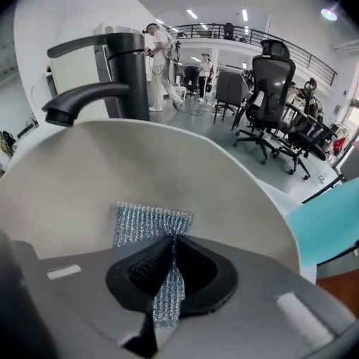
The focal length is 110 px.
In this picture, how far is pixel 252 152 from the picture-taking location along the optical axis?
1163 millimetres

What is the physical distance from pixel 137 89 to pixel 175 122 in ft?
5.652

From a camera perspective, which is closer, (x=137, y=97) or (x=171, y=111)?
(x=137, y=97)

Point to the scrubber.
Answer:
(155, 223)

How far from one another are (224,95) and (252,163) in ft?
3.303

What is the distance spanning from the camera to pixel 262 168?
38.69 inches

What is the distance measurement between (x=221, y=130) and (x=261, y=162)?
79.9 centimetres

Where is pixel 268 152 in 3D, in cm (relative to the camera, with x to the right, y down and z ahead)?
(125.0, -38.2, 121.8)

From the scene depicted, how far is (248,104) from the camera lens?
94.1 centimetres

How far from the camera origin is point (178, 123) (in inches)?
63.07

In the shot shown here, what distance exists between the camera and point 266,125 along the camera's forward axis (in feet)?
2.798

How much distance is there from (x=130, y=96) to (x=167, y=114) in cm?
212.0

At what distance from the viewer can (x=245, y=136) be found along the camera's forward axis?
141.1 cm

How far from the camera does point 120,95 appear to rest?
9.5 centimetres

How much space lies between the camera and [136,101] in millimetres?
114

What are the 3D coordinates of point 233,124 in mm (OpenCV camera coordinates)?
(851, -861, 1459)

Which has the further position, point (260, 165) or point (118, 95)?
point (260, 165)

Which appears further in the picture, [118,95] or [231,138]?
[231,138]
